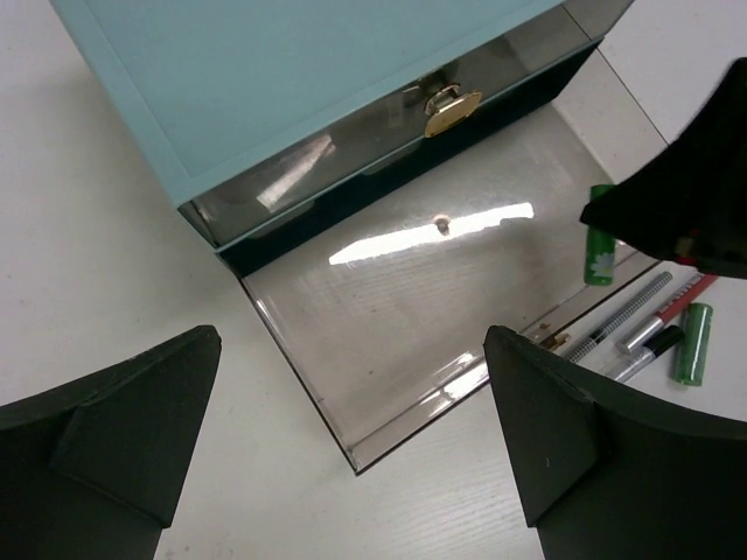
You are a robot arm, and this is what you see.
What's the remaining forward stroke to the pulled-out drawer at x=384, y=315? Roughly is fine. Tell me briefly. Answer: 13 cm ahead.
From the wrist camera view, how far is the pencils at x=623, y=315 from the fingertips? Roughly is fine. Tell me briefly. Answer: That's about 31 cm.
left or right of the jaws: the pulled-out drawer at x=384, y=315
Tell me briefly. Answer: I'd say right.
